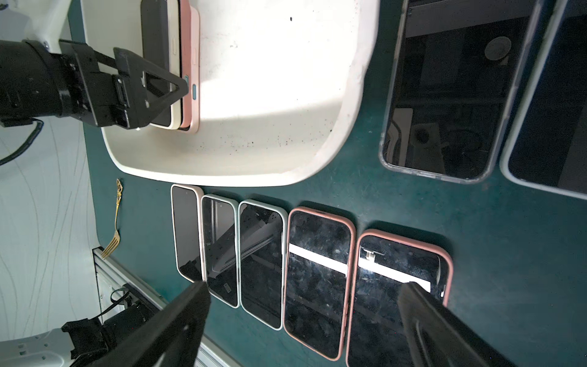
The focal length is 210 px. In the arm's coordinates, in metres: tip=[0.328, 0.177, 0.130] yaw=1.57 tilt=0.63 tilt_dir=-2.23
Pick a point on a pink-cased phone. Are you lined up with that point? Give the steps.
Pink-cased phone: pixel (337, 218)
Spot straight below the gripper: (362, 225)
Gap right in the picture ≈ -0.023 m
Gap up in the picture ≈ 0.004 m
Picture right, in the arm's axes = (cos(yaw), sin(yaw)) = (cos(1.57), sin(1.57)) = (0.001, 1.000)
Picture up, in the arm's axes = (-sin(yaw), cos(yaw)) = (-1.000, 0.001)
Move = gap right * picture right + gap up * picture up = -0.023 * (0.001, 1.000) + 0.004 * (-1.000, 0.001) = (-0.004, -0.023) m
Target = tip + move = (0.328, 0.177) + (-0.004, -0.023) = (0.324, 0.154) m
Length of the move = sqrt((-0.004)^2 + (-0.023)^2) = 0.023 m
Lined up (within 0.02 m)? 0.023 >= 0.02, so no
